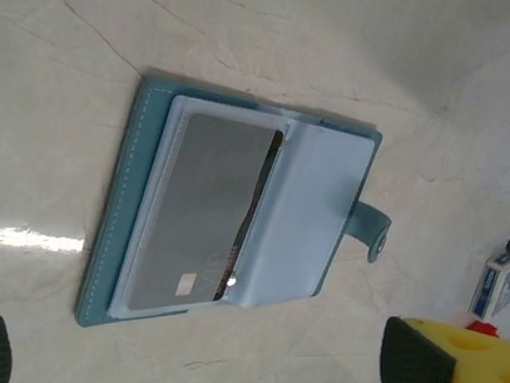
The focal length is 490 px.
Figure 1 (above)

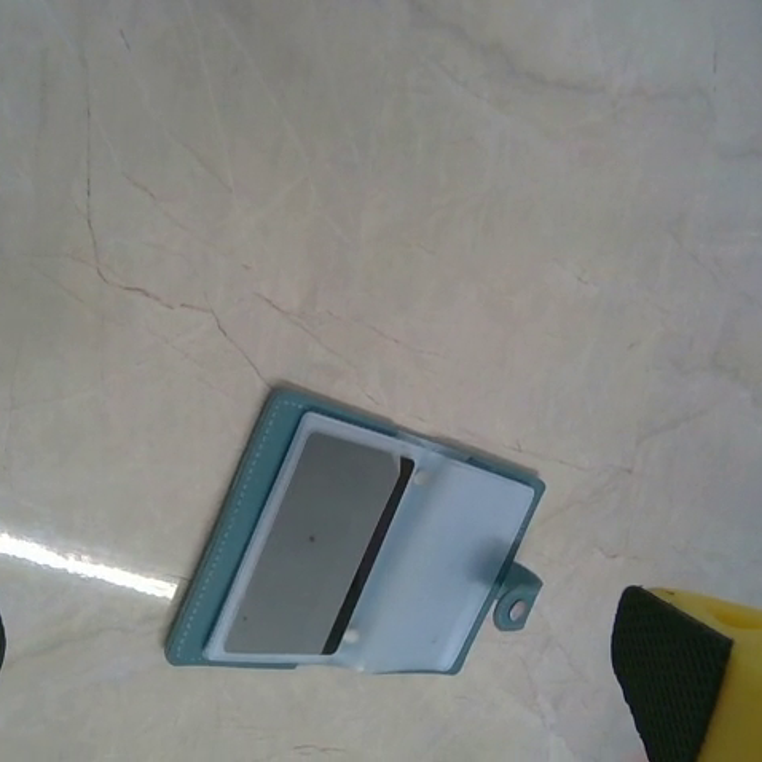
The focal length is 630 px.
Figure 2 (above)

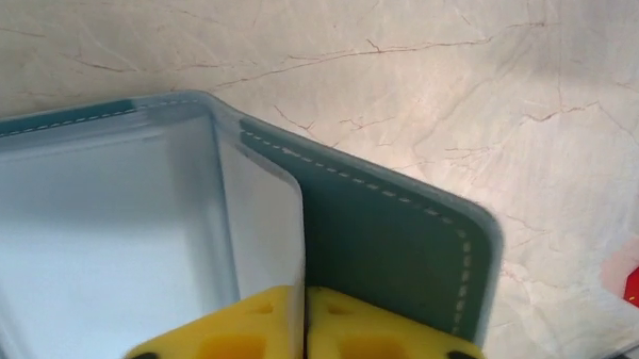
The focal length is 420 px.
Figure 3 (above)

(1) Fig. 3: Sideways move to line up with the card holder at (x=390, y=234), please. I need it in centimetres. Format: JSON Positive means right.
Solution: {"right_cm": 1.4}
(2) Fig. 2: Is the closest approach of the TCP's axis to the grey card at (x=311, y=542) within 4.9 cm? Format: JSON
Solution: {"result": false}
